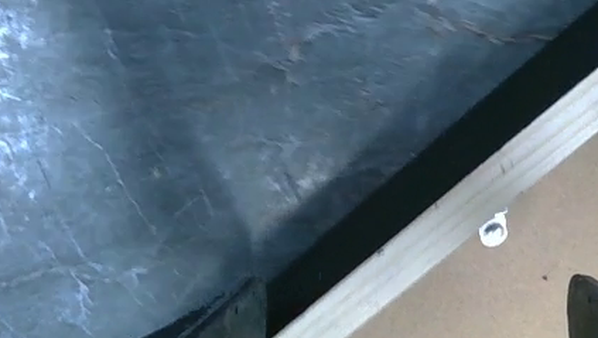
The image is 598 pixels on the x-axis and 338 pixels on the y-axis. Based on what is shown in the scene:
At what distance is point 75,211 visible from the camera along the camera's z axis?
149mm

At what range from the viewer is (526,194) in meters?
0.158

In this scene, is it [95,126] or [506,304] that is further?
[506,304]

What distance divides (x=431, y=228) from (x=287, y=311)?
4.2 cm

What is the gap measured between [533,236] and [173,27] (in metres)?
0.107

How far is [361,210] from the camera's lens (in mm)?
149

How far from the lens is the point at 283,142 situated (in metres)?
0.148

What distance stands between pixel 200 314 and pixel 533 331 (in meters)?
0.113

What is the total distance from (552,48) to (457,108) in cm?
2.7

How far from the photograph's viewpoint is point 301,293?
14.9 centimetres

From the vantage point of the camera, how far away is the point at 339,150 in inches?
5.93

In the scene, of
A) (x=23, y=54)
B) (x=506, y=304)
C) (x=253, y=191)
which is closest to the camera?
(x=23, y=54)

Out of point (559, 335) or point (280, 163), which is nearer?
point (280, 163)

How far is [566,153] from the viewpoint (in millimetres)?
140

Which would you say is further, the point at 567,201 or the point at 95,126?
the point at 567,201

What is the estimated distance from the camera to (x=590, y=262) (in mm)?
172

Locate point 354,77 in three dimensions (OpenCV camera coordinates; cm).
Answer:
(1.3, -2.1, 14.2)

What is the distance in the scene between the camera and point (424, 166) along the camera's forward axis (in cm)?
14.3

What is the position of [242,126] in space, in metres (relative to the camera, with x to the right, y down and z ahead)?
(-0.012, -0.009, 0.144)

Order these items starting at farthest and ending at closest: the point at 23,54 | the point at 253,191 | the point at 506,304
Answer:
the point at 506,304 → the point at 253,191 → the point at 23,54

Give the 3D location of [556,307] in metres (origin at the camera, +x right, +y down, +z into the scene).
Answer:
(0.080, 0.043, 0.179)

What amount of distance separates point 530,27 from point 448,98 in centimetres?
2.6
